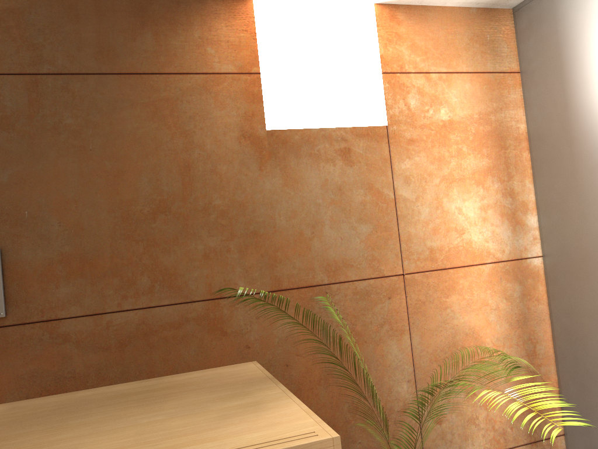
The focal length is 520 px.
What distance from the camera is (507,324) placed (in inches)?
102

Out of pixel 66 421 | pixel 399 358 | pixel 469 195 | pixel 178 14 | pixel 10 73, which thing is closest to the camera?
pixel 66 421

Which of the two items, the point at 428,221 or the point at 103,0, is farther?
the point at 428,221

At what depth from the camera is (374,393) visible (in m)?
2.17

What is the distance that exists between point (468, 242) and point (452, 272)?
174 millimetres

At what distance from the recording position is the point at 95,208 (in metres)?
2.08

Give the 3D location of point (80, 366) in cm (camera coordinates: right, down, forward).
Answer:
(-86, 55, 203)

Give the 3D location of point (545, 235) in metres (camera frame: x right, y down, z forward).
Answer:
(1.26, 0.06, 2.65)

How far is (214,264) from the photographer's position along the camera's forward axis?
7.23ft

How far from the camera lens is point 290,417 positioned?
1.44 m

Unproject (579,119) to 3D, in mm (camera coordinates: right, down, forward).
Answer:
(1293, -484, 2392)

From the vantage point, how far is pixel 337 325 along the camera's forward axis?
2.34 m

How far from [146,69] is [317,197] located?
0.92m

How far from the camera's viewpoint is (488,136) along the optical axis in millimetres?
2647

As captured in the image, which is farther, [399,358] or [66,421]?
[399,358]

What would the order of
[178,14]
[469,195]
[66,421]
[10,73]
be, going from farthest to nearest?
[469,195], [178,14], [10,73], [66,421]

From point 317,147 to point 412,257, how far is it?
0.69 m

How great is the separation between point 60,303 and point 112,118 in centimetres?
77

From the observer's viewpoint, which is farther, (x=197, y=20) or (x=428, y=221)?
(x=428, y=221)

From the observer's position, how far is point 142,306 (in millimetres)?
2110

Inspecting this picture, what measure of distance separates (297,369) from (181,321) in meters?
0.55

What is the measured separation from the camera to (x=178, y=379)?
6.70 ft

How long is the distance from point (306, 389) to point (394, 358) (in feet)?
1.45
